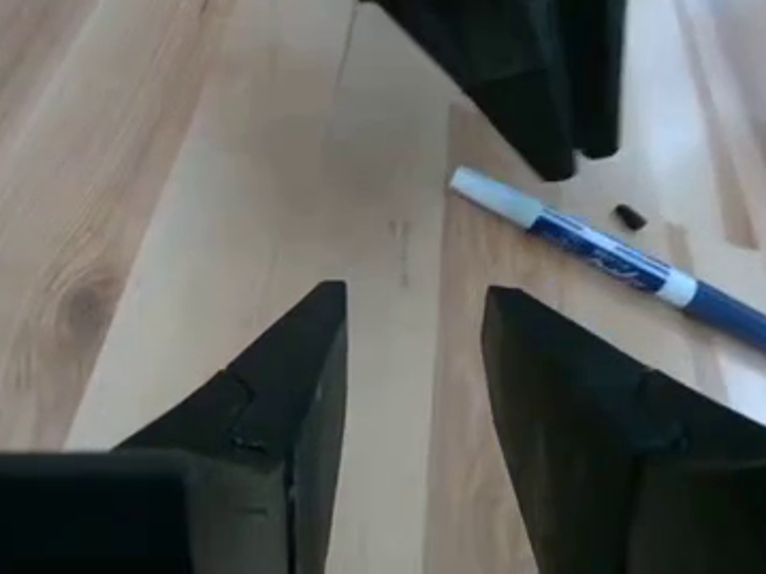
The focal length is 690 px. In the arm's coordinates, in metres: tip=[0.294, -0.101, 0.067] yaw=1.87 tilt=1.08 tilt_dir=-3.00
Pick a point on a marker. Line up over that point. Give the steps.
Marker: pixel (715, 308)
Spot straight below the gripper: (307, 477)
Error right in the image ≈ 0.136 m
Error up in the image ≈ 0.066 m
Image right, in the arm's axes = (cos(yaw), sin(yaw)) = (cos(1.87), sin(1.87)) = (-0.295, 0.956)
Image up, in the arm's axes = (-sin(yaw), cos(yaw)) = (-0.956, -0.295)
Move = error right × image right + error up × image up = 0.136 × (-0.295, 0.956) + 0.066 × (-0.956, -0.295) = (-0.103, 0.111) m
Goal = tip + move = (0.294, -0.101) + (-0.103, 0.111) = (0.191, 0.010) m
Distance to move = √((-0.103)² + 0.111²) = 0.151 m
Lined up already (within 0.02 m)? 0.151 ≥ 0.02, so no
